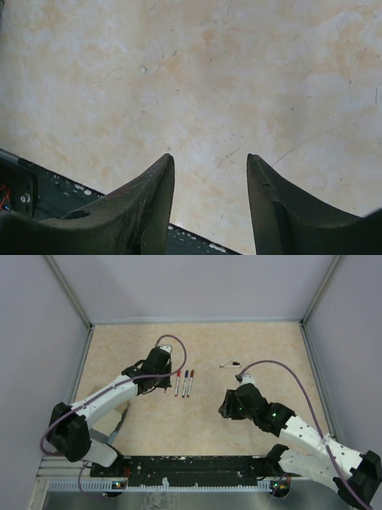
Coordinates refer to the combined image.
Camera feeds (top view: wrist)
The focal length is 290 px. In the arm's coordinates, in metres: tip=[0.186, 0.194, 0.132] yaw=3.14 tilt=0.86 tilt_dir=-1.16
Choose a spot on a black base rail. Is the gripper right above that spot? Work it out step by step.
Black base rail: pixel (30, 188)
Spot straight below the gripper: (270, 128)
Gap right in the picture ≈ -0.343 m
Gap up in the picture ≈ -0.109 m
Picture right, in the arm's axes = (cos(yaw), sin(yaw)) = (cos(3.14), sin(3.14)) = (-1.000, 0.002)
Picture up, in the arm's axes = (-sin(yaw), cos(yaw)) = (-0.002, -1.000)
Move = gap right · picture right + gap up · picture up = -0.343 · (-1.000, 0.002) + (-0.109) · (-0.002, -1.000) = (0.343, 0.108) m
Target = tip + move = (0.186, 0.194) + (0.343, 0.108) = (0.529, 0.302) m
Distance to move = √(0.343² + 0.108²) = 0.360 m
Lined up (within 0.02 m)? 0.360 ≥ 0.02, so no
